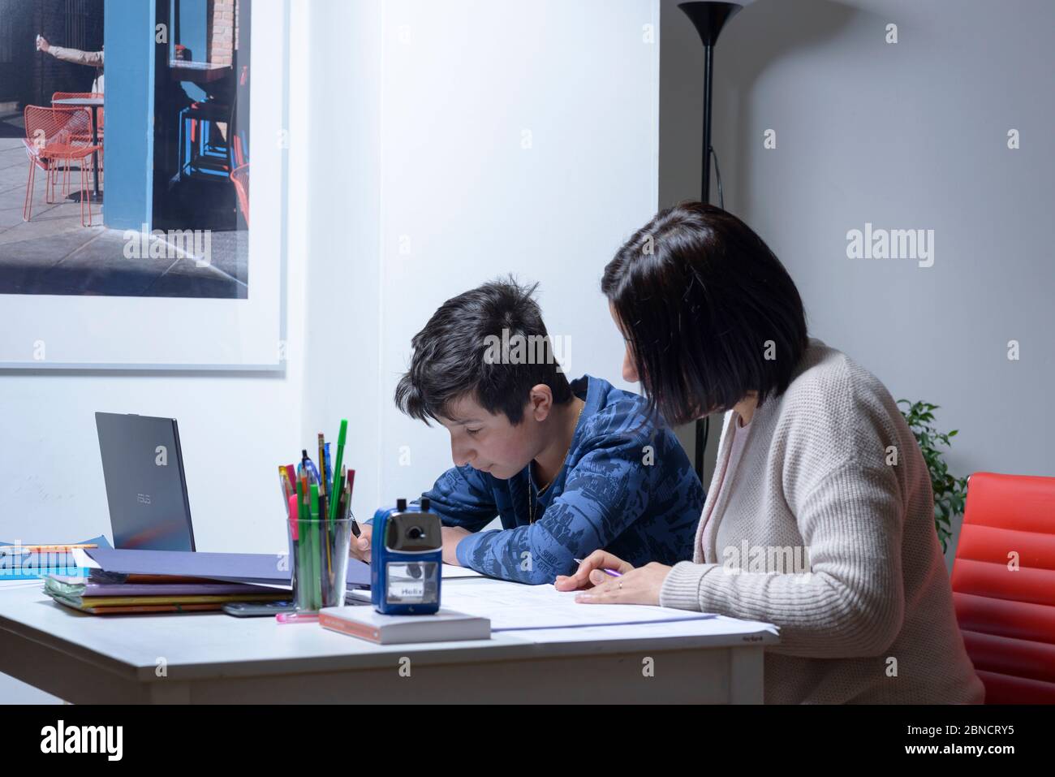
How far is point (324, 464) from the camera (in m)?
2.81
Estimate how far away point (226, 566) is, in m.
2.89
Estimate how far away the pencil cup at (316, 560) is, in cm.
279.6
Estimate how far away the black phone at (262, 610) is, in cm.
278.5
